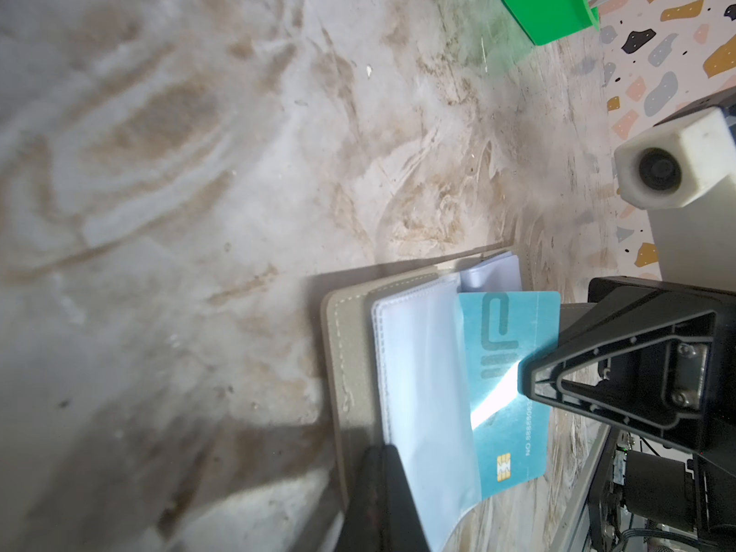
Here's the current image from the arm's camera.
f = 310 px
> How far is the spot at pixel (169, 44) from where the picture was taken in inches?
It's roughly 2.8 inches from the lens.
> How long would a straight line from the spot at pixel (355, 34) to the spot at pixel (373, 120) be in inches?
About 1.1 inches, straight-line.
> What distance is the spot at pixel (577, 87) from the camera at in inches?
Around 14.1 inches.
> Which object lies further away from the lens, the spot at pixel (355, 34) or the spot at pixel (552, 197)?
It would be the spot at pixel (552, 197).
